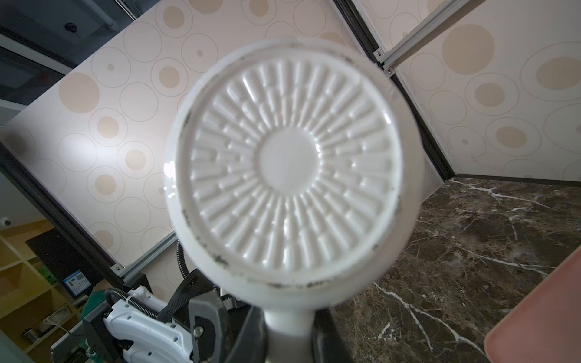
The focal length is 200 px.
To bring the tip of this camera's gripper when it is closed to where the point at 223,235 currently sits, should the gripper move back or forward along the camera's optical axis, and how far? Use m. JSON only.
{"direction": "back", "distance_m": 0.037}

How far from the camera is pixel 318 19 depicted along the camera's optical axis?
2.118 ft

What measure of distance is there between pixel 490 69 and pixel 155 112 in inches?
33.57

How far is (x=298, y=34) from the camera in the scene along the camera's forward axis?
0.641 metres

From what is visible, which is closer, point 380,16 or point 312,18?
point 380,16

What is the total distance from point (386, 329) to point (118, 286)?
2.409ft

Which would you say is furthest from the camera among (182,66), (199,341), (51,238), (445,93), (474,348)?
(51,238)

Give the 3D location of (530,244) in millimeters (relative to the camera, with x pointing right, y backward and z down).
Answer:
(443, -375, 113)

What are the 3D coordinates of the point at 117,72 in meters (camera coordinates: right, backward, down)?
(-0.499, -0.584, -0.289)

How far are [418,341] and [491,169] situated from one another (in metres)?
0.500

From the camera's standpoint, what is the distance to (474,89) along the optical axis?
490 millimetres

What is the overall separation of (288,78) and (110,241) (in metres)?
0.807

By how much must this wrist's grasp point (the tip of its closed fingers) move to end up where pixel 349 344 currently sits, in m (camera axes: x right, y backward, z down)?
(0.131, -0.354, 0.292)

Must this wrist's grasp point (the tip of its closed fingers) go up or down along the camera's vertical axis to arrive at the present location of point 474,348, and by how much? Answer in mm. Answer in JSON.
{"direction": "down", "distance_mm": 195}

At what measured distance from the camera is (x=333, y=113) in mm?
60

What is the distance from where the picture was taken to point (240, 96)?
0.201ft

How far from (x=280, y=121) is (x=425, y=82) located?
0.701 m

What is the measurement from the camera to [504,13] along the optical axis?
1.209ft

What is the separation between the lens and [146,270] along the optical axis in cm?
63.6

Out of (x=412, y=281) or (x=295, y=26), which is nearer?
(x=412, y=281)

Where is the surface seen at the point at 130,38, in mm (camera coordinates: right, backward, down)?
(-459, -582, -378)

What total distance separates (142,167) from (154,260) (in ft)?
0.903

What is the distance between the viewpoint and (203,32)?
60.6 centimetres

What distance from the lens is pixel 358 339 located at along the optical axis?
446 mm

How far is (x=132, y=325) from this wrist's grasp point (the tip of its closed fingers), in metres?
0.303

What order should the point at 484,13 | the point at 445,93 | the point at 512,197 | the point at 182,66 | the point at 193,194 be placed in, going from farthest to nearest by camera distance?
the point at 182,66 > the point at 445,93 > the point at 512,197 > the point at 484,13 > the point at 193,194

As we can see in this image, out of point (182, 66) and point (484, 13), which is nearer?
point (484, 13)
